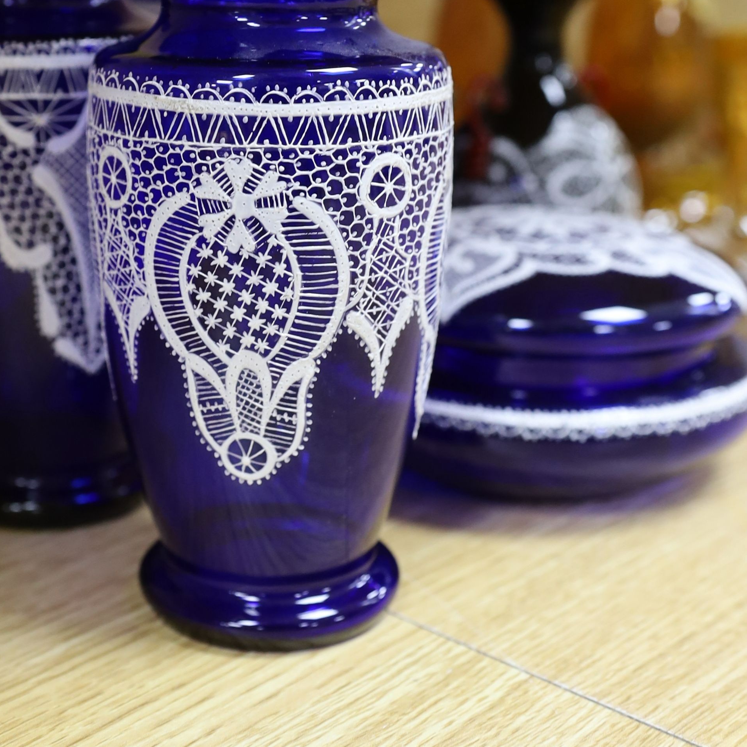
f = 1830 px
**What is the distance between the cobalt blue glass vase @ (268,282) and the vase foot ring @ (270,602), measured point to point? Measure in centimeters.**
around 10.6 cm

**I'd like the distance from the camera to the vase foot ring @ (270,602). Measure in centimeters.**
around 55.3 cm

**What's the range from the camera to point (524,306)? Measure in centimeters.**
around 61.4 cm

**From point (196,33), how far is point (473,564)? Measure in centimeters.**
around 20.7 cm

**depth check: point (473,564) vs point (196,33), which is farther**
point (473,564)

